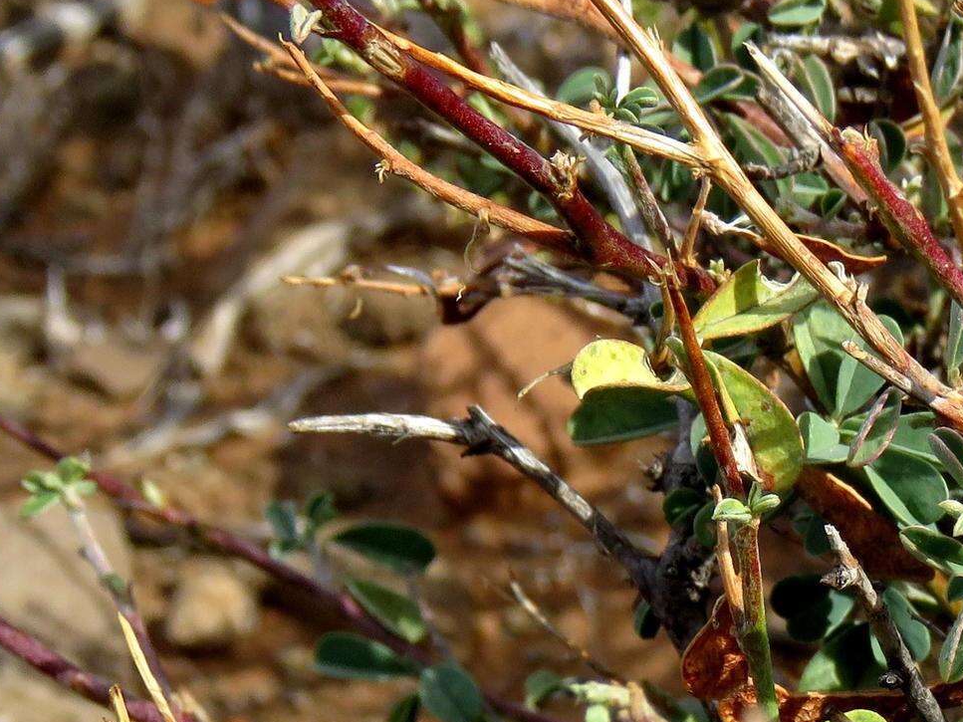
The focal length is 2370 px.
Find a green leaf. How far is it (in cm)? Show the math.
Location: (761, 424)
Endpoints: (714, 353), (796, 481)
Apparent span = sqrt((796 - 714)**2 + (481 - 353)**2) = 152 px
True span ~ 1.5 cm
Distance = focal length * true span / apparent span = 2370 * 1.5 / 152 = 23.4 cm
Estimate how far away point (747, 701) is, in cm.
24.7
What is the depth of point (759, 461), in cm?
24.2
